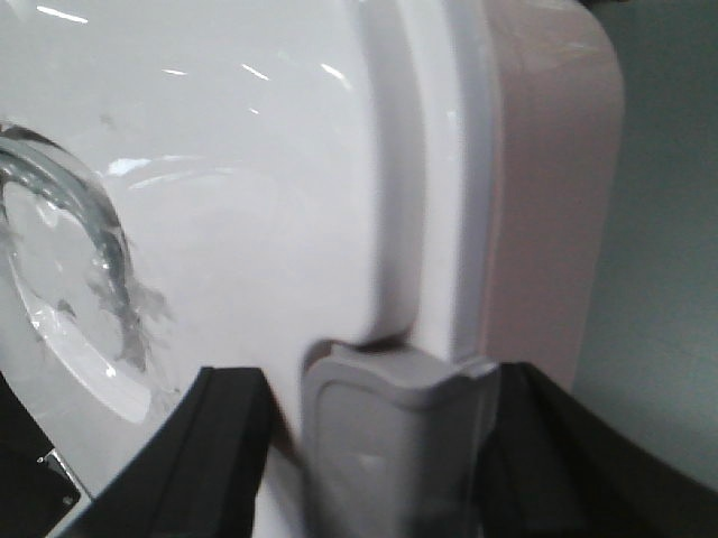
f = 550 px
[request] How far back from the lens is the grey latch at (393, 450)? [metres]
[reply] 0.089 m
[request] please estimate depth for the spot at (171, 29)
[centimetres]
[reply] 10.9 cm
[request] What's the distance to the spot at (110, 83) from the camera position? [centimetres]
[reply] 12.7 cm
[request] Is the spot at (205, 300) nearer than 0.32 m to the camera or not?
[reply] Yes
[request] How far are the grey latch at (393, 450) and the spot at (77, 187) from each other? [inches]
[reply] 5.1 in
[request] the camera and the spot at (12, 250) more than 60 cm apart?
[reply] No
